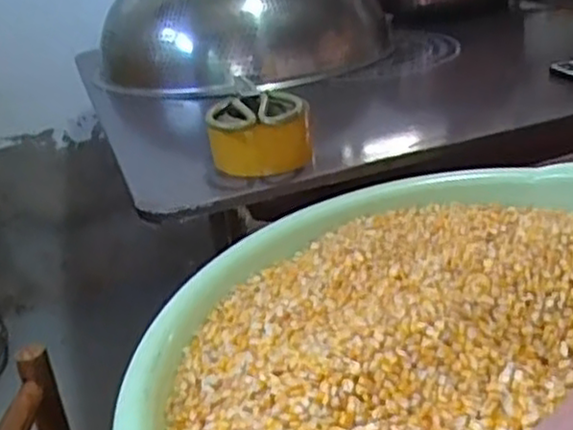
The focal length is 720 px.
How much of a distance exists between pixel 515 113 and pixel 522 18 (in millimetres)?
286

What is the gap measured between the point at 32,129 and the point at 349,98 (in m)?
0.861

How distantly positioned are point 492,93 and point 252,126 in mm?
671

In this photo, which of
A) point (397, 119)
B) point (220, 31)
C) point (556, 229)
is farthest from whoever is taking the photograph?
point (397, 119)

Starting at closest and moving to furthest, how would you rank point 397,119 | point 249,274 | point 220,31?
1. point 249,274
2. point 220,31
3. point 397,119

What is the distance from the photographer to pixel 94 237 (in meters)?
1.873

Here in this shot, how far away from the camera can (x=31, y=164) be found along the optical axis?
1.754m

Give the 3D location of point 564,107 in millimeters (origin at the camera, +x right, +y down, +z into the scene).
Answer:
(529, -204, 1350)

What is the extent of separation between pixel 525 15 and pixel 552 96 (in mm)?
280

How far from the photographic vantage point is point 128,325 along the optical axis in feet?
5.754

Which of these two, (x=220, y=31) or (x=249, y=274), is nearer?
(x=249, y=274)

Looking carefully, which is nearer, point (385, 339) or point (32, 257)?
point (385, 339)

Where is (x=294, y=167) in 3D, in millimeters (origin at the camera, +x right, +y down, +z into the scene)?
(9, -56, 838)

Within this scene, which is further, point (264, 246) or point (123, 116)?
point (123, 116)

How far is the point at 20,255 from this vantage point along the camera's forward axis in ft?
6.021

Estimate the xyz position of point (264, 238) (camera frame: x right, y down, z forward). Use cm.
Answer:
(-2.3, 2.4, 75.0)

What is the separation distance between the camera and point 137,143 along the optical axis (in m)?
1.283

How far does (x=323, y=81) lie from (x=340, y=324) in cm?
65.5

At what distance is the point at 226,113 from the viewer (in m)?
0.826

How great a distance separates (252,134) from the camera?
775mm

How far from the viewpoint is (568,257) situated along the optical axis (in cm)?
62.7

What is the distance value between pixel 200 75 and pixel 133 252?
690 mm

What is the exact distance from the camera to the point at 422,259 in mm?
674
